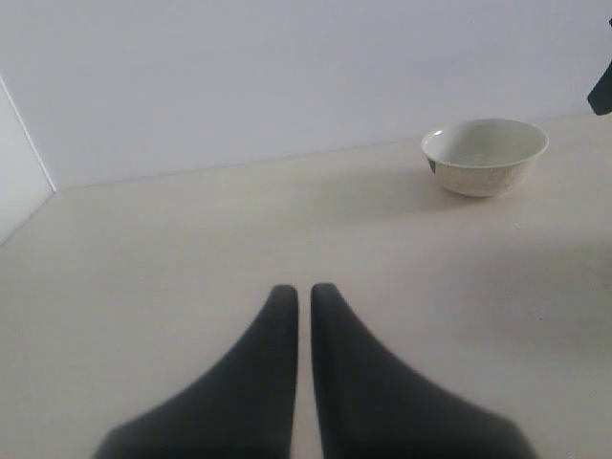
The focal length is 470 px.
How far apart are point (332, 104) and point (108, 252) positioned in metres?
0.35

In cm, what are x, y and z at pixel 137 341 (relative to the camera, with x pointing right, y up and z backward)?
(-14.5, -11.6, -41.0)

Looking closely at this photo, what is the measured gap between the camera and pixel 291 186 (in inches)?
24.56

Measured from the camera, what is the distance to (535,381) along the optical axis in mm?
315

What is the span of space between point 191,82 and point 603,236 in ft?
1.71

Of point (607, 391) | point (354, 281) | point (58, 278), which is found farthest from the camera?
point (58, 278)

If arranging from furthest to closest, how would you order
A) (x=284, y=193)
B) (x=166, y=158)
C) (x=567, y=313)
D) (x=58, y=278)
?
(x=166, y=158), (x=284, y=193), (x=58, y=278), (x=567, y=313)

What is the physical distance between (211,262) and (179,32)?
1.031 ft

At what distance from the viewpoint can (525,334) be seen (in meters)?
0.35

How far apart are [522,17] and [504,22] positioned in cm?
2.3

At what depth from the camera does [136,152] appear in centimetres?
71.1

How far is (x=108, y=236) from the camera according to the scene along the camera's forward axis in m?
0.59

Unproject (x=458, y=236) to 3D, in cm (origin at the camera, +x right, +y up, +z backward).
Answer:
(15.2, -2.8, -46.5)

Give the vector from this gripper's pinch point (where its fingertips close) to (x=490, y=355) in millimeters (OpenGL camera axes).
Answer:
(131, -73, -218)

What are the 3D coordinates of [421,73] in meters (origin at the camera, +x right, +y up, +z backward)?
(0.160, 0.185, -0.648)

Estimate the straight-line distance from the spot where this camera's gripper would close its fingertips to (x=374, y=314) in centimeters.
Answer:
28.1

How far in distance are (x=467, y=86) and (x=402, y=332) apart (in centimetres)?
41.9

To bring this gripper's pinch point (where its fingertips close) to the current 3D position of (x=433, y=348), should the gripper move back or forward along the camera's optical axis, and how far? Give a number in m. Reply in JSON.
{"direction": "forward", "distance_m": 0.231}

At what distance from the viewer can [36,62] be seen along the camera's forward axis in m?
0.64

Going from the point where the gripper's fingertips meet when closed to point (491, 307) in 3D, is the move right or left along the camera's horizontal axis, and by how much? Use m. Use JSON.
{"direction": "right", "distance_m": 0.147}

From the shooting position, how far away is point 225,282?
0.46 meters

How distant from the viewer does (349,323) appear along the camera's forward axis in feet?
0.30

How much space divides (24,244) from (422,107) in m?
0.56

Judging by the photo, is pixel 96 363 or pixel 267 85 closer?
pixel 96 363

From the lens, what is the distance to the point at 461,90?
0.66 metres

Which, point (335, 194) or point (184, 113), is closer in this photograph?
point (335, 194)

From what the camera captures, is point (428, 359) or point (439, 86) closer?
point (428, 359)
